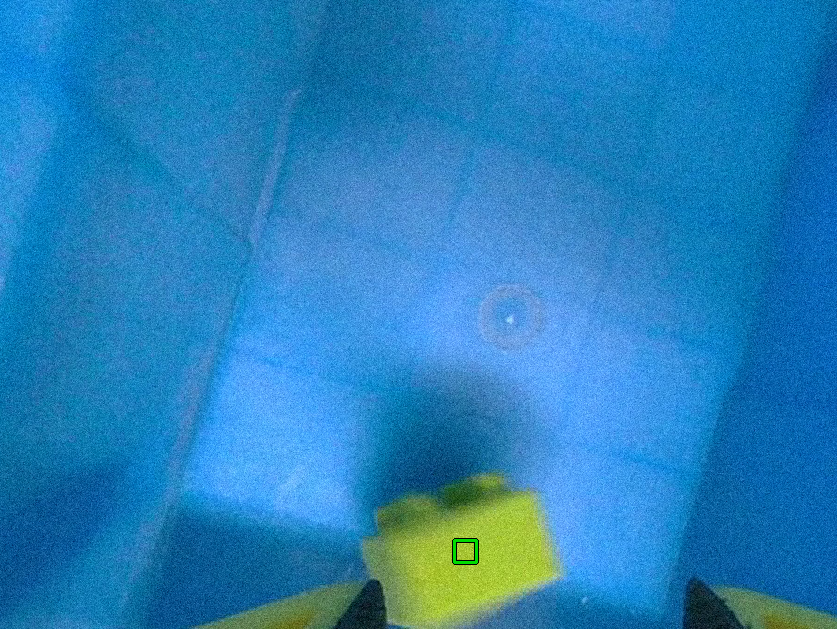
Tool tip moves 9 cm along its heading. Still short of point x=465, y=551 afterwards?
no
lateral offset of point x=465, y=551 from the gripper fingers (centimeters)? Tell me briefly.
From here, 1.4 cm to the left.
